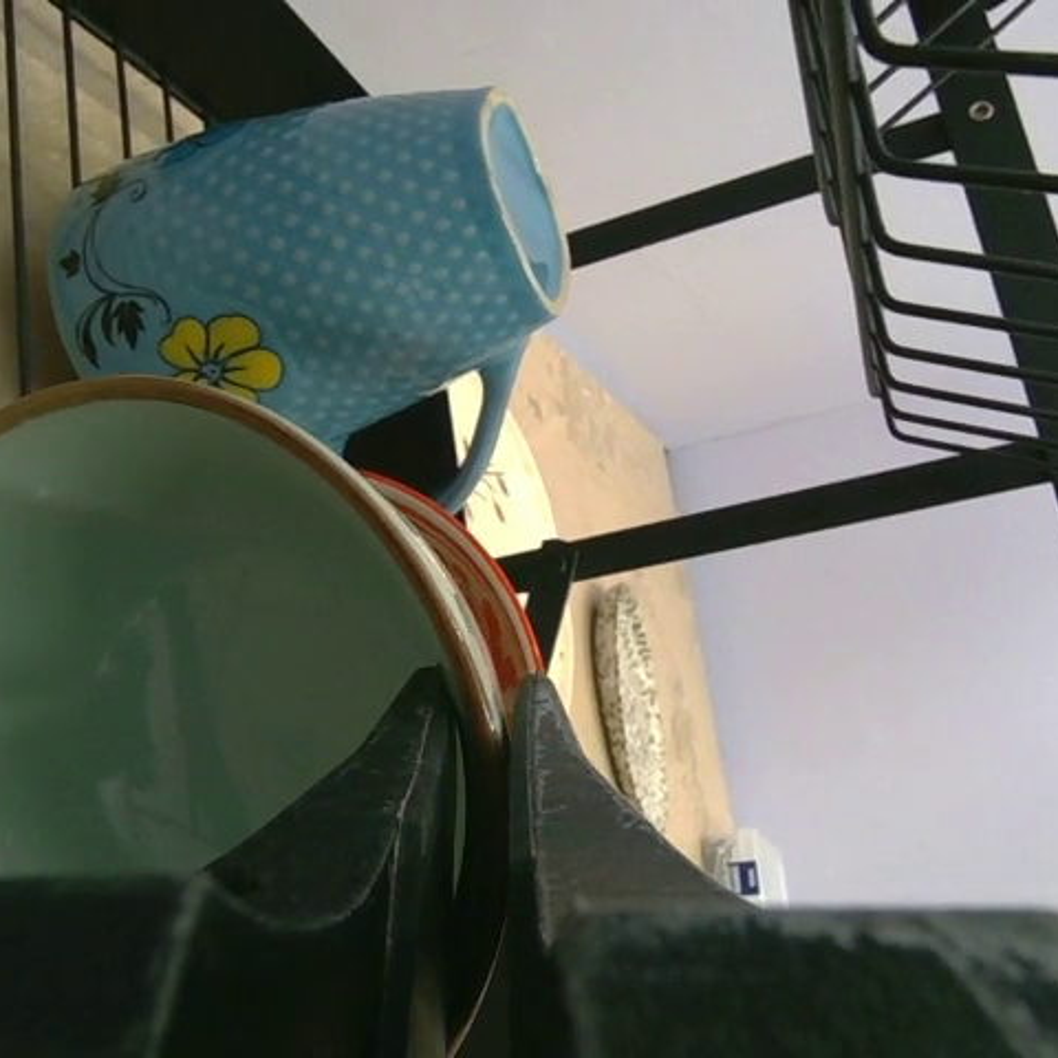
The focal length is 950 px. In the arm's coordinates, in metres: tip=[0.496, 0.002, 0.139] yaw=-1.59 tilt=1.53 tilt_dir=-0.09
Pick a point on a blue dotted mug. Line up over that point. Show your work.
Blue dotted mug: pixel (314, 263)
Going straight down, the gripper lands at: (200, 753)
Gap right in the picture ≈ -0.022 m, ignoring height (the point only appears right of the landing spot because of the viewpoint)
Gap up in the picture ≈ 0.100 m
Picture right, in the arm's axes = (cos(yaw), sin(yaw)) = (cos(-1.59), sin(-1.59)) = (-0.019, -1.000)
Picture up, in the arm's axes = (-sin(yaw), cos(yaw)) = (1.000, -0.019)
Move = gap right × picture right + gap up × picture up = -0.022 × (-0.019, -1.000) + 0.100 × (1.000, -0.019) = (0.100, 0.020) m
Target = tip + move = (0.496, 0.002) + (0.100, 0.020) = (0.596, 0.022) m
Distance to move = √(0.100² + 0.020²) = 0.102 m
Lined up to begin with (within 0.02 m)? 0.102 ≥ 0.02, so no
